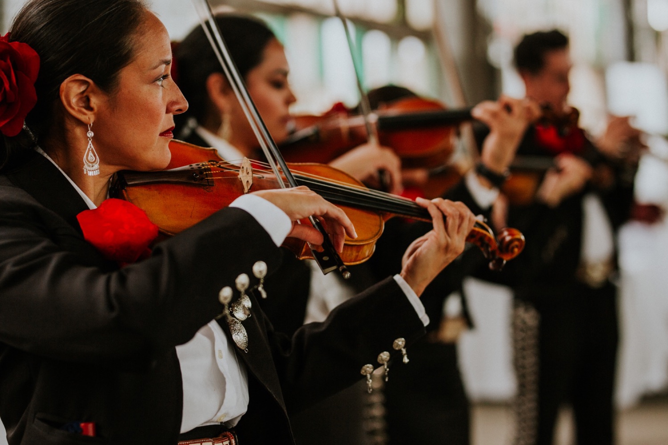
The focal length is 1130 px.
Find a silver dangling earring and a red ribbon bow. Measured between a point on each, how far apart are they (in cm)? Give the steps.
Silver dangling earring: pixel (91, 156), depth ≈ 134.0 cm
Red ribbon bow: pixel (119, 230), depth ≈ 126.8 cm
Gap across the image ≈ 9.9 cm
Depth gap = 134.0 − 126.8 = 7.2 cm
Total distance = √(gap across the image² + depth gap²) = √(9.9² + 7.2²) = 12.2 cm
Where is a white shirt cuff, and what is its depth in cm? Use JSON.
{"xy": [266, 216], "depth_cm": 126.0}
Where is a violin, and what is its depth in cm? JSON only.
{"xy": [237, 180], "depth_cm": 142.4}
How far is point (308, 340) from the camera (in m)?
1.53
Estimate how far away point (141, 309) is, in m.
1.18
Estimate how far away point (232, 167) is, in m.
1.44
